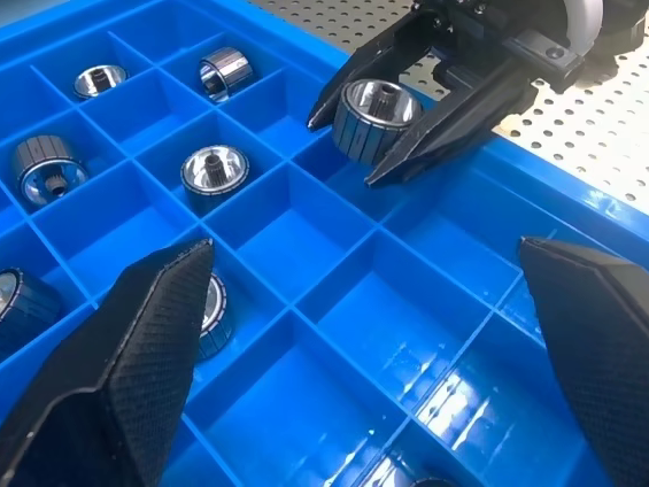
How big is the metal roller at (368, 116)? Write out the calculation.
True size ≈ 3.7 cm
Opposite edges: (339, 148), (397, 85)
Apparent size = √((397 − 339)² + (148 − 85)²) = 86 px
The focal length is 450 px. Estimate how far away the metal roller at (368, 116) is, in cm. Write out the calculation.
Distance from the camera = focal length × true size / apparent size = 450 × 3.7 / 86 = 19.4 cm
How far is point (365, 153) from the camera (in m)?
0.188
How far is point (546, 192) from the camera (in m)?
0.179
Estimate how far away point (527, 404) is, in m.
0.178
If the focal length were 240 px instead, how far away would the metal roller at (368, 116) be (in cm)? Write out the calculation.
Distance from the camera = focal length × true size / apparent size = 240 × 3.7 / 86 = 10.3 cm
